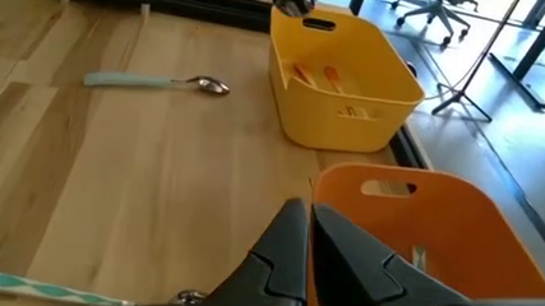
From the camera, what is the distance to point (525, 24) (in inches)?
135.10

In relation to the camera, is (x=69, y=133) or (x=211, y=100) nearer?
(x=69, y=133)

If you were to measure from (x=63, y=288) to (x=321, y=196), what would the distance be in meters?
0.180

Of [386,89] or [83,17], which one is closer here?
[386,89]

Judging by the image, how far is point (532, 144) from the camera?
93.30 inches

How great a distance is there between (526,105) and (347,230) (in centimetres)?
318.0

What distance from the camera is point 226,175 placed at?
383 millimetres

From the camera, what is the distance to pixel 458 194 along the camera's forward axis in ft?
1.059

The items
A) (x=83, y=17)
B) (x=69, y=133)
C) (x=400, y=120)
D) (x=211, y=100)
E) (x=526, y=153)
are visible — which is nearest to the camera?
(x=69, y=133)

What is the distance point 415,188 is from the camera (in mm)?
328

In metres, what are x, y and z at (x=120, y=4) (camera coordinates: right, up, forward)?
(-0.218, 0.214, 0.590)

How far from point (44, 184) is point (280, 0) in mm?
257

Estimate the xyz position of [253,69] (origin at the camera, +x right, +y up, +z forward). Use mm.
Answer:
(-25, 110, 542)

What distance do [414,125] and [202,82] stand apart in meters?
1.967

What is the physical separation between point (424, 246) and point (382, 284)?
0.310 m

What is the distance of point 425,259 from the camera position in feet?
1.128

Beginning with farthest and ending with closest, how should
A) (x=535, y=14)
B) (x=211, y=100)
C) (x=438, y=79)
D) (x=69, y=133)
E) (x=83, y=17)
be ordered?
1. (x=535, y=14)
2. (x=438, y=79)
3. (x=83, y=17)
4. (x=211, y=100)
5. (x=69, y=133)

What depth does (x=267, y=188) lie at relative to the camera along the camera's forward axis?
1.254 ft

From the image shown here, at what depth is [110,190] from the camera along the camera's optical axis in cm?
33.8

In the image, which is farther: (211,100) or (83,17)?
(83,17)

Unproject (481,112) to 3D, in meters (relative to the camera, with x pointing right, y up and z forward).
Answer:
(1.295, 0.249, 2.527)

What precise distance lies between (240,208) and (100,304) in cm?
13.2

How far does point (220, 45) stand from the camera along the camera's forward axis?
22.35 inches
